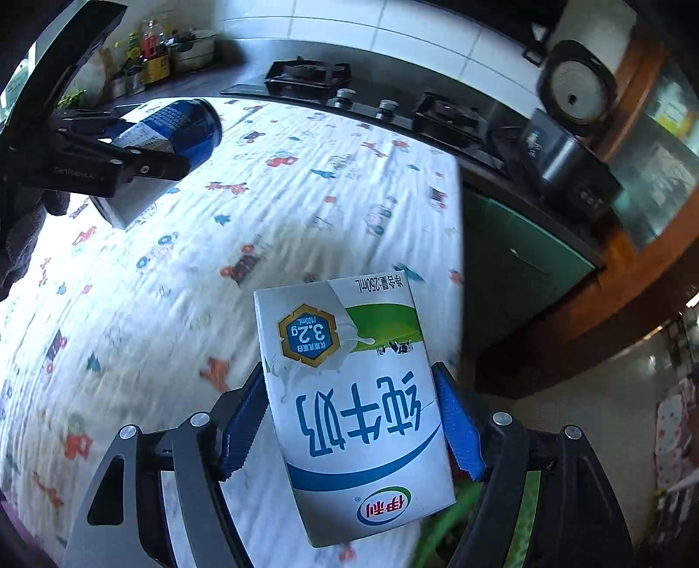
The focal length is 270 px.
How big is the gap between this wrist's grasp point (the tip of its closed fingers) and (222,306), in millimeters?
118

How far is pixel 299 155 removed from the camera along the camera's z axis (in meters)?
0.32

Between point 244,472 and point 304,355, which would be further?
point 244,472

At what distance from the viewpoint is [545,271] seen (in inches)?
22.45

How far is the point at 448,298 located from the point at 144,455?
0.25 meters

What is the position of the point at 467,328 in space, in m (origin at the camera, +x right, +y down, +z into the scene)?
(0.419, 0.110, 0.882)

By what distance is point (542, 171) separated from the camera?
1.516ft

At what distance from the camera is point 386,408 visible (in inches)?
3.27

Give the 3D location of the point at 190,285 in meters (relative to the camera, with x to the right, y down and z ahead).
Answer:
(-0.128, -0.010, 0.193)

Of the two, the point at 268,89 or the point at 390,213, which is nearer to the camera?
the point at 390,213

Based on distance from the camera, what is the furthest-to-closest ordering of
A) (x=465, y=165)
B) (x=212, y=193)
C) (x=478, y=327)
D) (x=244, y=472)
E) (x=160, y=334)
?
(x=478, y=327) > (x=465, y=165) > (x=212, y=193) > (x=160, y=334) > (x=244, y=472)

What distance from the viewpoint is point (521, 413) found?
1.02 metres

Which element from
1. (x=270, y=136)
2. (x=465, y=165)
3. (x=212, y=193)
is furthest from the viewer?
(x=465, y=165)

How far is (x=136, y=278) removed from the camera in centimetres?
18.3

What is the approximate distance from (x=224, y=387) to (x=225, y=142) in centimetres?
33.6

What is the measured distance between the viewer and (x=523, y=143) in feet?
1.70

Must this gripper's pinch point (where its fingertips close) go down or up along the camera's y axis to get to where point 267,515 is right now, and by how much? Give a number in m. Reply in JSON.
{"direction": "down", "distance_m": 0.099}

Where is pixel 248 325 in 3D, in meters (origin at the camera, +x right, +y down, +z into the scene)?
(-0.073, 0.020, 0.187)

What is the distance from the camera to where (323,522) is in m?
0.07

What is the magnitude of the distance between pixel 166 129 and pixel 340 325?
16.9 cm

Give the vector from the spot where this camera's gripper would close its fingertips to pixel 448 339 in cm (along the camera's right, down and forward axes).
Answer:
(8.4, -0.1, 8.7)

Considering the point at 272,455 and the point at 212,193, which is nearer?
the point at 272,455

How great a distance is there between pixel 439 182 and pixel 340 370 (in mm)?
361

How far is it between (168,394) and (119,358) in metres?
0.06

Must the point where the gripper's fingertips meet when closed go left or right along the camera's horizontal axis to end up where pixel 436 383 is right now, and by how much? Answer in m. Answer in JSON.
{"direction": "right", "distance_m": 0.033}

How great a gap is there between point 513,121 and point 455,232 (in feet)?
2.70

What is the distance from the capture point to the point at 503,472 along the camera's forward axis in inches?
1.89
